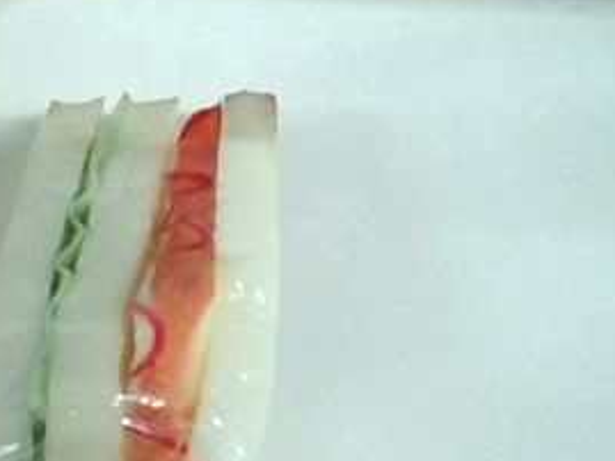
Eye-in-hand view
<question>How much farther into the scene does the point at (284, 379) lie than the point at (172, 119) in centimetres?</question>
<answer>9.3 centimeters</answer>
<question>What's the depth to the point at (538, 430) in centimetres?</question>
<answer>27.3 centimeters</answer>
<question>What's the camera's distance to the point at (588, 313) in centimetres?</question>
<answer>27.0 centimeters</answer>
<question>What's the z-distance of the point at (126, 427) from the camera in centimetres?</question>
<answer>12.2 centimeters</answer>
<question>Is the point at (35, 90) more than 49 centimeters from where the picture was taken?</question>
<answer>No</answer>
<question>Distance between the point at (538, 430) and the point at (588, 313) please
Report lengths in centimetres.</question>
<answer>3.7 centimeters</answer>
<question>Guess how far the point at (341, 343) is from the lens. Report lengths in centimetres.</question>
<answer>25.3 centimeters</answer>
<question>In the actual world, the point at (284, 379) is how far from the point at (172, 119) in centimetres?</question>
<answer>11.3 centimeters</answer>
